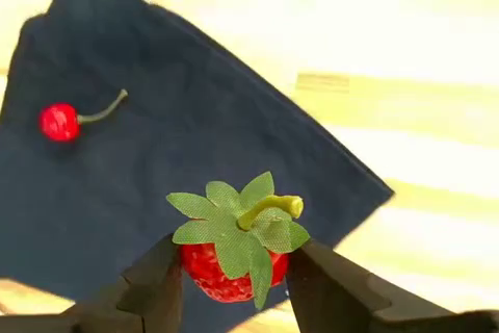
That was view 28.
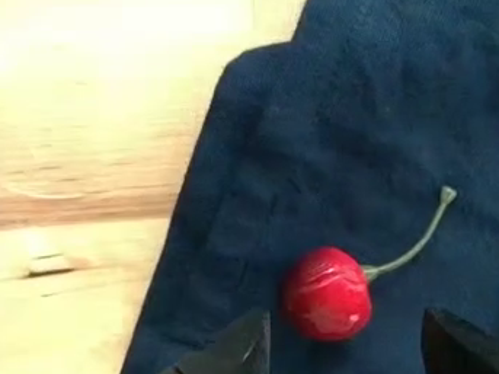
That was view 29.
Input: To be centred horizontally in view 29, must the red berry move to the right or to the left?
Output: left
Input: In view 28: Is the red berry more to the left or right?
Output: left
